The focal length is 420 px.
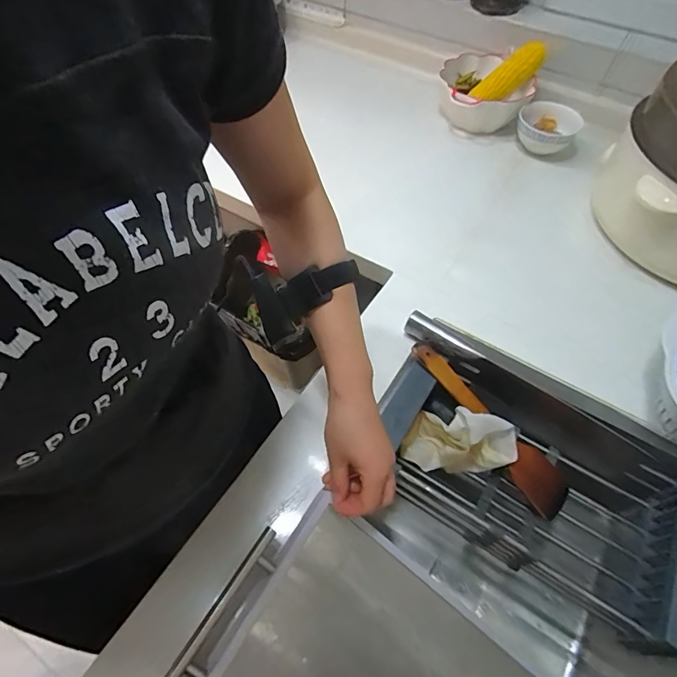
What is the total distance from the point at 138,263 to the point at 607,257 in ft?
2.405

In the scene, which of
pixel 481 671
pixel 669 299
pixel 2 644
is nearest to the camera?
pixel 481 671

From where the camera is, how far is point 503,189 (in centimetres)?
84.5

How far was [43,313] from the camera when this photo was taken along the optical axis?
18.0cm

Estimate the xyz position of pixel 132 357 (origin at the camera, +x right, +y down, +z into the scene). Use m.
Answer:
(-0.108, 0.010, 0.223)

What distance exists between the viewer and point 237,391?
1.363 ft

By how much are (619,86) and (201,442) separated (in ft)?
3.102

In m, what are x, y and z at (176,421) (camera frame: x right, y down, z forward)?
(-0.128, 0.065, 0.333)

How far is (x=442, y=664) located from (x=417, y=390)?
1.140 ft

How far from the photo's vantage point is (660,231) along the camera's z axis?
602 mm

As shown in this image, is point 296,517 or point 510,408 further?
point 510,408

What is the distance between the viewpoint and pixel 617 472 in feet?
1.810

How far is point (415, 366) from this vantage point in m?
0.552

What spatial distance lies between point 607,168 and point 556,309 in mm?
252

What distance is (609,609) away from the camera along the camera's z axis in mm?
444

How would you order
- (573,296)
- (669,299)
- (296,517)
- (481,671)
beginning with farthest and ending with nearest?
(573,296)
(669,299)
(481,671)
(296,517)

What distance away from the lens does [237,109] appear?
244mm

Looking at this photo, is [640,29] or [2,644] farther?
[2,644]

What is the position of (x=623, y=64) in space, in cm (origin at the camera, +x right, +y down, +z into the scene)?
(52.3, -50.2, 77.9)

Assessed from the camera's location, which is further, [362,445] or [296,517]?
[296,517]

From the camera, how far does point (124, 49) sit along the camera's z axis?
0.175 metres

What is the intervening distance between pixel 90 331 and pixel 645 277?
0.759m

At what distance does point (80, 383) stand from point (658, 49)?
0.990 m
